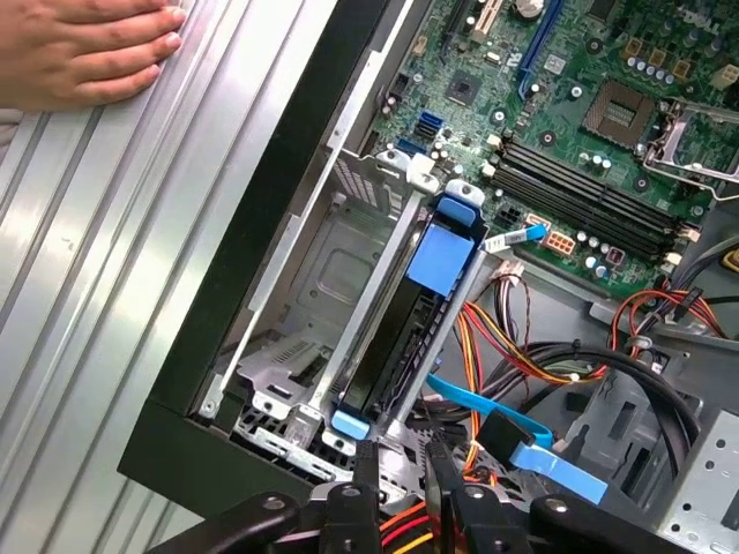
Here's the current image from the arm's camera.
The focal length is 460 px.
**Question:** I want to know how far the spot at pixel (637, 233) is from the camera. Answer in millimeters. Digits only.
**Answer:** 325

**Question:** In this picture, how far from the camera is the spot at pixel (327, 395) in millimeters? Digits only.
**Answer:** 210

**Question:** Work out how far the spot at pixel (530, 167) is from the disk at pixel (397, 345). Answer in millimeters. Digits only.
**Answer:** 194

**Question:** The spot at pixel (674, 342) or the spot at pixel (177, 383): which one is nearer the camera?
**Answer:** spot at pixel (177, 383)

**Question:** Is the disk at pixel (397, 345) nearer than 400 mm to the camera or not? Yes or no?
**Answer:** Yes

